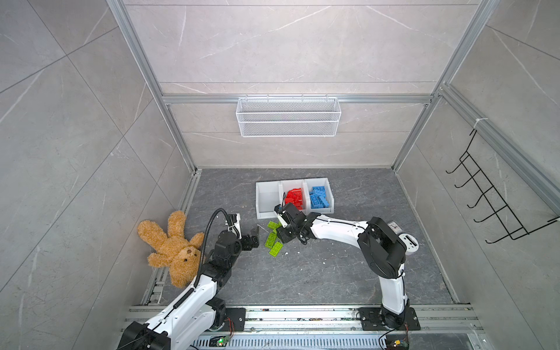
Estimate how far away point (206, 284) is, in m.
0.570
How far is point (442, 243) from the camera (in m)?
0.924
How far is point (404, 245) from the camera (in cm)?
53.8
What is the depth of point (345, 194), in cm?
111.6
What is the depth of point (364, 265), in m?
0.876
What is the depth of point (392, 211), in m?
1.055
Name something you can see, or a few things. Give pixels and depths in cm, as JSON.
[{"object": "green lego brick small", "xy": [275, 251], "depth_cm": 90.8}]
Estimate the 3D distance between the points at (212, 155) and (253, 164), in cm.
23.7
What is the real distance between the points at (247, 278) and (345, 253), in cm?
41.9
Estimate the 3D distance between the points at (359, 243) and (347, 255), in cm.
43.0
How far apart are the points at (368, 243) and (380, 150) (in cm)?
83.1
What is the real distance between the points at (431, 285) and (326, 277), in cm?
40.9
